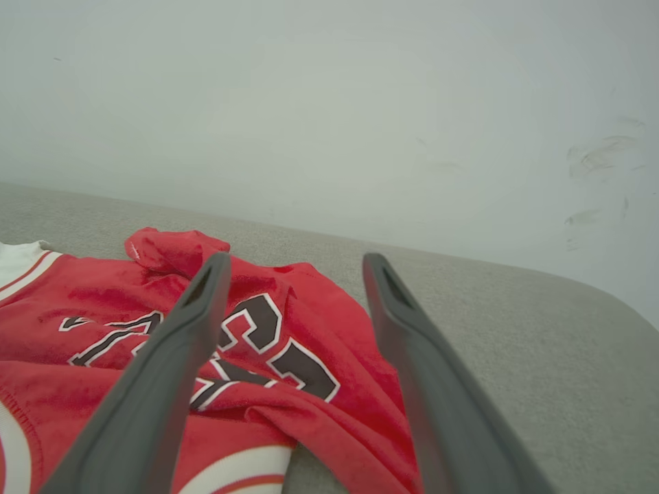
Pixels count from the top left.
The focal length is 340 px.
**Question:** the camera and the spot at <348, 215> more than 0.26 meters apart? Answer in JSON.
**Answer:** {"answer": true}

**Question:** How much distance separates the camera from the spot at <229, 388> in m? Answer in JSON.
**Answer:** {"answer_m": 0.167}

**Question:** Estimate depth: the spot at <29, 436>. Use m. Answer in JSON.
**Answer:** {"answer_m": 0.153}

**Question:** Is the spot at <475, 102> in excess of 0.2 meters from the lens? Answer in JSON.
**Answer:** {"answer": true}

